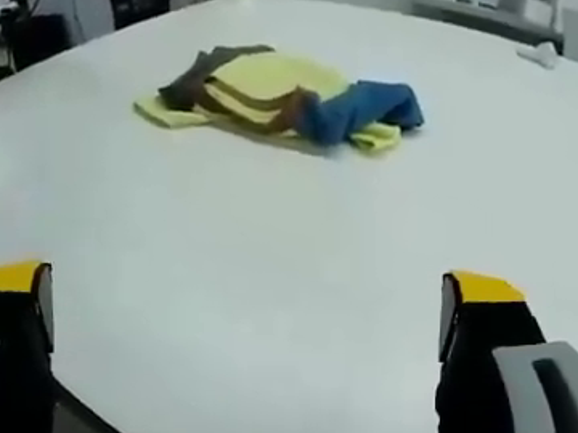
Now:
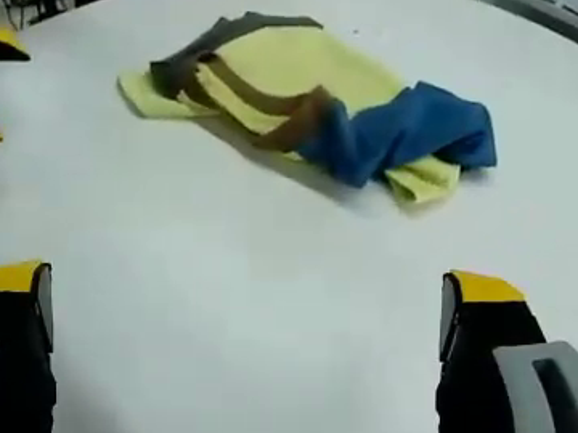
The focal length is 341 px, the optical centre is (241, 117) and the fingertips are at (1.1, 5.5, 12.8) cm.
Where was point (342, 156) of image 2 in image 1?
[324, 126]
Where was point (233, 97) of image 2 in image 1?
[237, 103]
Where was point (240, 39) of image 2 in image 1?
[226, 64]
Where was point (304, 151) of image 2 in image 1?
[297, 128]
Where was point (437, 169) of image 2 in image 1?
[384, 129]
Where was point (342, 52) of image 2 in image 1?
[302, 64]
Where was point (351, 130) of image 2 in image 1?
[326, 111]
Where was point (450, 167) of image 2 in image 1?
[392, 127]
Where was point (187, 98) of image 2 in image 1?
[201, 109]
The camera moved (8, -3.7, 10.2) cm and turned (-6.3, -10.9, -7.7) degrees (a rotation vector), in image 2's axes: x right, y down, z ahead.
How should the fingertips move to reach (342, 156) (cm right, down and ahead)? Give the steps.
Match in image 1: (324, 126)
Lens distortion: small
Without the rotation = (324, 126) rotated by (6.3, 10.9, 7.7) degrees = (397, 104)
Parallax in x = 397 - 342 = 55 px
Pixels from centre = 397 - 241 = 156 px
Depth = (focal length * move right - pixels from centre * move ahead) / parallax = (341 * 8 - 156 * 10.2) / 55 = (2728 - 1591.2) / 55 = 1136.8 / 55 = 20.7 cm
Right of the camera ≈ 6.4 cm
Down from the camera ≈ 2.5 cm
From the fingertips = (right, down, depth) - fingertips = (6.4, 2.5, 20.7) - (1.1, 5.5, 12.8) = (5.3, -3.0, 7.9) cm
Is that point where the fingertips would close? no
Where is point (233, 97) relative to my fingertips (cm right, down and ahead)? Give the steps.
Match in image 1: (237, 103)
Lens distortion: small
Without the rotation = (237, 103) rotated by (6.3, 10.9, 7.7) degrees = (307, 69)
Parallax in x = 307 - 233 = 74 px
Pixels from centre = 307 - 241 = 66 px
Depth = (focal length * move right - pixels from centre * move ahead) / parallax = (341 * 8 - 66 * 10.2) / 74 = (2728 - 673.2) / 74 = 2054.8 / 74 = 27.8 cm
Right of the camera = (x - centre x) * depth / focal length = (233 - 241) * 27.8 / 341 = -0.7 cm
Down from the camera = (y - centre y) * depth / focal length = (97 - 117) * 27.8 / 341 = -1.6 cm
From the fingertips = (right, down, depth) - fingertips = (-0.7, -1.6, 27.8) - (1.1, 5.5, 12.8) = (-1.8, -7.1, 15.0) cm
Is that point where the fingertips would close? no
